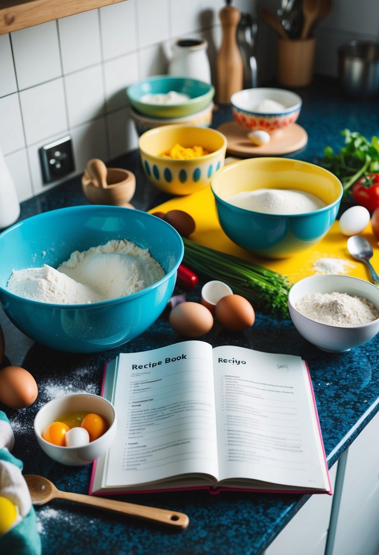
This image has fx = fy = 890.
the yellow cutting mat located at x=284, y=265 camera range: 1458 millimetres
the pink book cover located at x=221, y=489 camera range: 1066 millimetres
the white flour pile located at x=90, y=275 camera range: 1299 millimetres
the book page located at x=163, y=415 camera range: 1141 millimetres
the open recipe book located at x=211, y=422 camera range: 1121 millimetres
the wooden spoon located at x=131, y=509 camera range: 1035 millimetres
